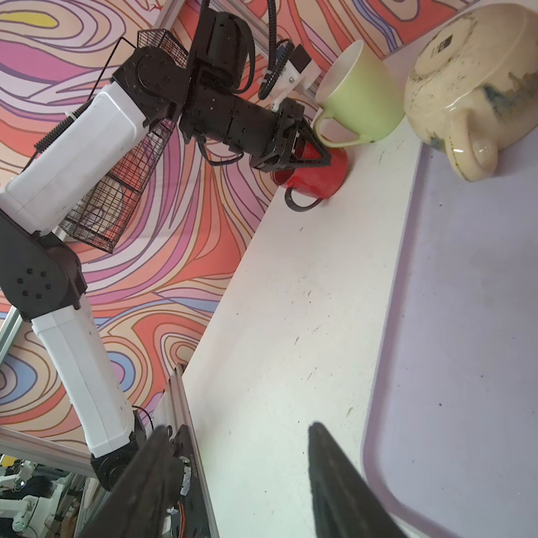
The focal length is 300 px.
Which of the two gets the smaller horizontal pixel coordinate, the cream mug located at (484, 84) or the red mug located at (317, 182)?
The red mug.
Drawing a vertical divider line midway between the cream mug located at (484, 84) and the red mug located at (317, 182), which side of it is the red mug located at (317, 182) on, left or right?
Left.
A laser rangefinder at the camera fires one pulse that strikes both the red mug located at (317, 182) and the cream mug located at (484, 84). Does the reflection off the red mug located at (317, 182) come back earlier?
No.
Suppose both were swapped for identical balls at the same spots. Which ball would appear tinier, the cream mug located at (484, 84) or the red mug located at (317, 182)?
The red mug.
